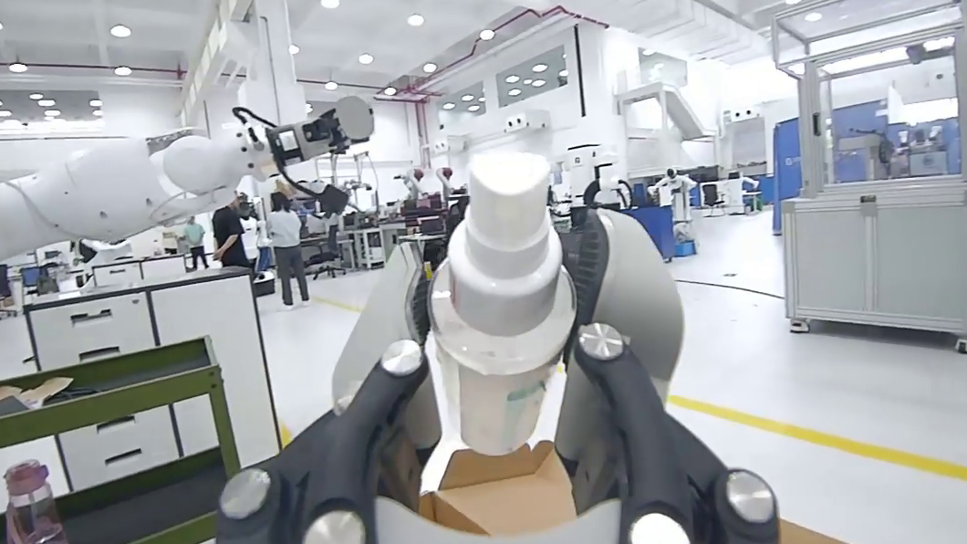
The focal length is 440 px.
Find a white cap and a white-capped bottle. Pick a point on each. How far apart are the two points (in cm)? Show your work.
White cap: at (505, 252), depth ≈ 9.6 cm
White-capped bottle: at (501, 295), depth ≈ 9.9 cm
Gap in the image plane ≈ 1.0 cm
Depth gap = 9.9 − 9.6 = 0.3 cm
Total distance = √(gap in the image plane² + depth gap²) = √(1.0² + 0.3²) = 1.0 cm
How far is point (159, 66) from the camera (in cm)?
621.2
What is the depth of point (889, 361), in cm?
200.5
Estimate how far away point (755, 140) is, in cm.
593.7
